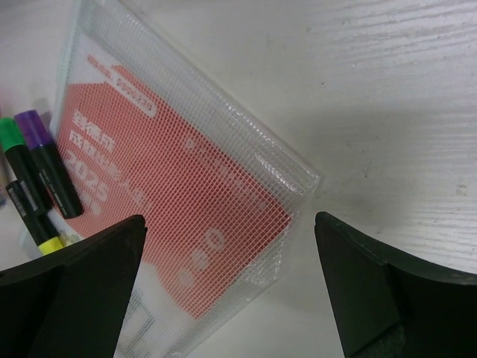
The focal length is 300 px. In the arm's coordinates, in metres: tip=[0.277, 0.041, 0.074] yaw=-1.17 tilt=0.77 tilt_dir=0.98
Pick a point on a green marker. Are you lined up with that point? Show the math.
Green marker: pixel (17, 153)
Going straight down, the gripper lands at: (267, 193)
Gap right in the picture ≈ -0.266 m
Gap up in the picture ≈ 0.012 m
Picture right, in the arm's axes = (cos(yaw), sin(yaw)) = (cos(-1.17), sin(-1.17)) = (0.390, -0.921)
Picture up, in the arm's axes = (-sin(yaw), cos(yaw)) = (0.921, 0.390)
Move = gap right · picture right + gap up · picture up = -0.266 · (0.390, -0.921) + 0.012 · (0.921, 0.390) = (-0.093, 0.250) m
Goal = tip + move = (0.277, 0.041) + (-0.093, 0.250) = (0.184, 0.291) m
Length of the move = √((-0.093)² + 0.250²) = 0.267 m
Lined up (within 0.02 m)? 0.267 ≥ 0.02, so no
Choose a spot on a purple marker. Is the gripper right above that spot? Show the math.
Purple marker: pixel (40, 143)
Going straight down, the gripper lands at: (267, 193)
Gap right in the picture ≈ -0.213 m
Gap up in the picture ≈ 0.025 m
Picture right, in the arm's axes = (cos(yaw), sin(yaw)) = (cos(-1.17), sin(-1.17)) = (0.390, -0.921)
Picture up, in the arm's axes = (-sin(yaw), cos(yaw)) = (0.921, 0.390)
Move = gap right · picture right + gap up · picture up = -0.213 · (0.390, -0.921) + 0.025 · (0.921, 0.390) = (-0.060, 0.206) m
Goal = tip + move = (0.277, 0.041) + (-0.060, 0.206) = (0.217, 0.247) m
Length of the move = √((-0.060)² + 0.206²) = 0.215 m
Lined up (within 0.02 m)? 0.215 ≥ 0.02, so no
